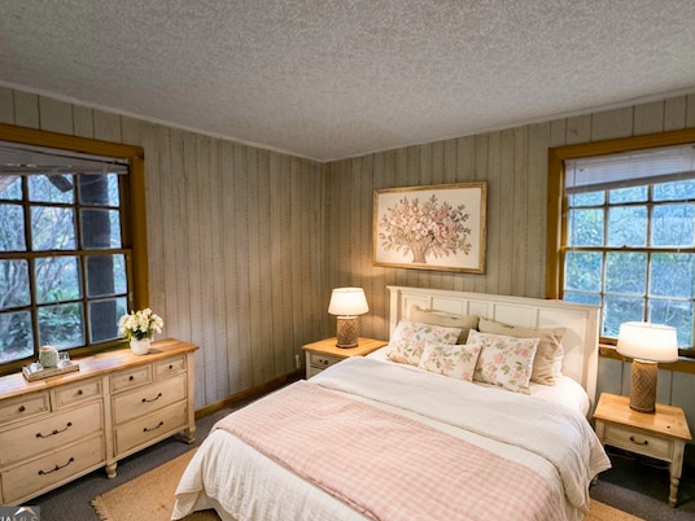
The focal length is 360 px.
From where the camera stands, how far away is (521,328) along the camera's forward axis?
2.62 meters

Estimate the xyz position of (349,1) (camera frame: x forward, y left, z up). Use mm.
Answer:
(1385, -12, 997)

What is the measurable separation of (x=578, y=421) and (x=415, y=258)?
185cm

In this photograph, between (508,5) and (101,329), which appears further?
(101,329)

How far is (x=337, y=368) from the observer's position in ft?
8.80

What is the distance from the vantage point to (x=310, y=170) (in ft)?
13.3

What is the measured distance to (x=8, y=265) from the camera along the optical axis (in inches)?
93.6

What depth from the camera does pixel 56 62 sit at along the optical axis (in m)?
1.99

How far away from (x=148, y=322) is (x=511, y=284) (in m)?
2.77

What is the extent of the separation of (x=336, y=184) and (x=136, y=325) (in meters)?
2.36

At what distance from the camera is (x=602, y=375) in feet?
8.16

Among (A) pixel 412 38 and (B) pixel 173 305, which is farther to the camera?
(B) pixel 173 305

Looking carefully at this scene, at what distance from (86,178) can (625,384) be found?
4052mm

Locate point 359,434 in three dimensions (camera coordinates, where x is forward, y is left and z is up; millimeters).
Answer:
(1776, -66, -853)

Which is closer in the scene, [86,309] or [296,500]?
[296,500]

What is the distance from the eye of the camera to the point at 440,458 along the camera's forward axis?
156 centimetres

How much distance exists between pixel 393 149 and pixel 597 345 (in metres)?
2.42

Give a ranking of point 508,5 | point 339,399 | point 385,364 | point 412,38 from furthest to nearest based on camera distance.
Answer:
point 385,364
point 339,399
point 412,38
point 508,5

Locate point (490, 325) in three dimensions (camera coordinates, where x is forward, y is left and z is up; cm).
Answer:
(276, -113, -51)

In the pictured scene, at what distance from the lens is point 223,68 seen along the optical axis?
77.5 inches

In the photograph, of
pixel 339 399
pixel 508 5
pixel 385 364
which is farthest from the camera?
pixel 385 364

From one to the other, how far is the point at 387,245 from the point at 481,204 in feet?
3.35

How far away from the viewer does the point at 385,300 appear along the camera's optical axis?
3697 millimetres
